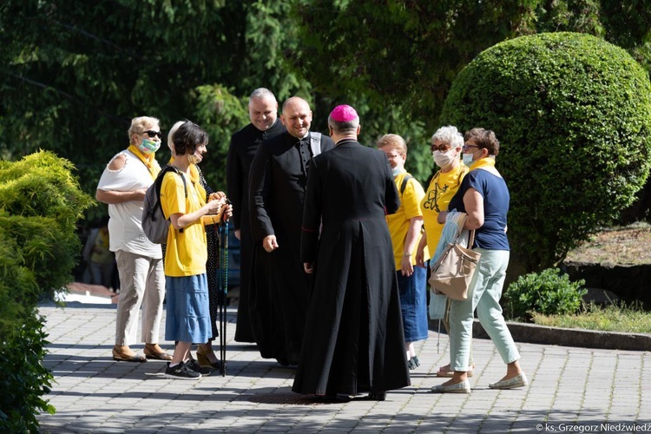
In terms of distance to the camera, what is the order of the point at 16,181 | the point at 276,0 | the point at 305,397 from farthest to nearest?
the point at 276,0, the point at 305,397, the point at 16,181

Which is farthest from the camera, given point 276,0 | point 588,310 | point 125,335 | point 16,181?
point 276,0

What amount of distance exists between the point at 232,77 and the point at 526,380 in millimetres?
37188

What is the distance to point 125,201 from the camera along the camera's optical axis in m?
19.2

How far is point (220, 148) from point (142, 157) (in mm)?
30257

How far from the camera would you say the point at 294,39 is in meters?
51.3

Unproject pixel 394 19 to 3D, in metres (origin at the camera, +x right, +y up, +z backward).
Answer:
(0.90, 2.58, -31.00)

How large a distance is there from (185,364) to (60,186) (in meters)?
4.00

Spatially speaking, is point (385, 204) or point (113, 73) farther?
point (113, 73)

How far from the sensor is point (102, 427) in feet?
46.5

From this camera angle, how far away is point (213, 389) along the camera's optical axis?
55.8 feet

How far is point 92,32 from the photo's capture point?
2141 inches

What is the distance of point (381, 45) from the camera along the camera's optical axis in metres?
32.5

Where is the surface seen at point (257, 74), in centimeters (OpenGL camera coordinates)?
(-151, 315, -5244)

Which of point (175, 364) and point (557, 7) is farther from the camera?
point (557, 7)

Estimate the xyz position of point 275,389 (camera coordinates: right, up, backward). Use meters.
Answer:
(-0.36, -1.24, -17.05)

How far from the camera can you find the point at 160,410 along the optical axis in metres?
15.4

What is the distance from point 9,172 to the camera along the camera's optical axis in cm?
1420

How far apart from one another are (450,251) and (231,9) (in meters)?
36.8

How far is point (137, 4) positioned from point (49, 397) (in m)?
35.1

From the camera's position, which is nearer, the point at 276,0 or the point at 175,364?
the point at 175,364

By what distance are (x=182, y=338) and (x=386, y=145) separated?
240 centimetres

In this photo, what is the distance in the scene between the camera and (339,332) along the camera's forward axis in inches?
624
